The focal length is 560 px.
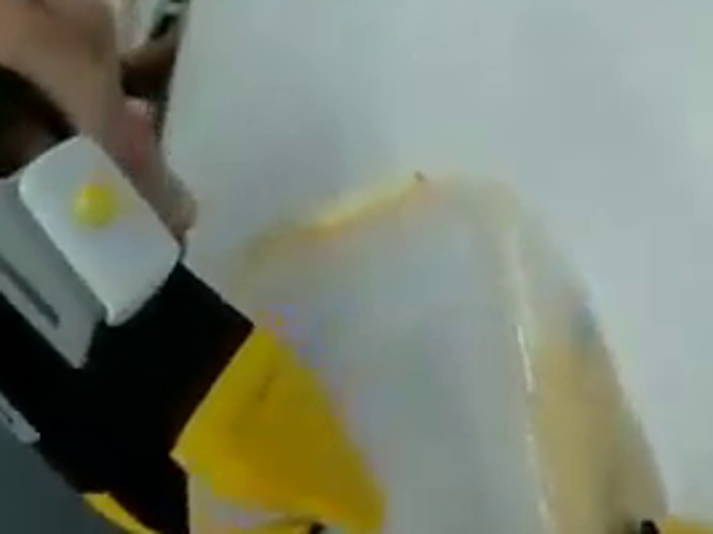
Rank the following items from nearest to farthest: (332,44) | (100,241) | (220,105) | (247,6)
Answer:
1. (100,241)
2. (332,44)
3. (220,105)
4. (247,6)

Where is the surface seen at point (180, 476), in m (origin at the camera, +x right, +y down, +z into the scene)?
(-0.055, 0.061, 0.155)

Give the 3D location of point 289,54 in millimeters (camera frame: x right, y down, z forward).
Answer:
(-50, -143, 367)

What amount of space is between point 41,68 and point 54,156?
3.4 centimetres

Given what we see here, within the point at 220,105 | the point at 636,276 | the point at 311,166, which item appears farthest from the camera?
the point at 220,105

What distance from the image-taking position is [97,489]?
0.467 ft

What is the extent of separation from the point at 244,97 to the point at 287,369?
0.31 metres

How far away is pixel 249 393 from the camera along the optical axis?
99 millimetres

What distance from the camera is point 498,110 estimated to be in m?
0.24

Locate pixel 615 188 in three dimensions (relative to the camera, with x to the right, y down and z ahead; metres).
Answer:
(0.097, -0.030, 0.197)

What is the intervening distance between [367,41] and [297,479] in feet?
0.92

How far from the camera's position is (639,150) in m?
0.20

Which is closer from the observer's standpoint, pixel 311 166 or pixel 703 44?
pixel 703 44

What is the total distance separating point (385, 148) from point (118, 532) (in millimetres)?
267

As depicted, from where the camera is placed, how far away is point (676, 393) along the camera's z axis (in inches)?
6.20

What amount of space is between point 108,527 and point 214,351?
265 mm

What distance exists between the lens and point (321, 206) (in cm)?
28.4

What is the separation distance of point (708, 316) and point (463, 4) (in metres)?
0.22

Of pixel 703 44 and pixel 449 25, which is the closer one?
pixel 703 44

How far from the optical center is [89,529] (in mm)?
282

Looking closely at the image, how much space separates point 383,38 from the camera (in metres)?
0.31

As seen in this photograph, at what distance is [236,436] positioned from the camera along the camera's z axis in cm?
9.9

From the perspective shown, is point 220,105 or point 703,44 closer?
point 703,44
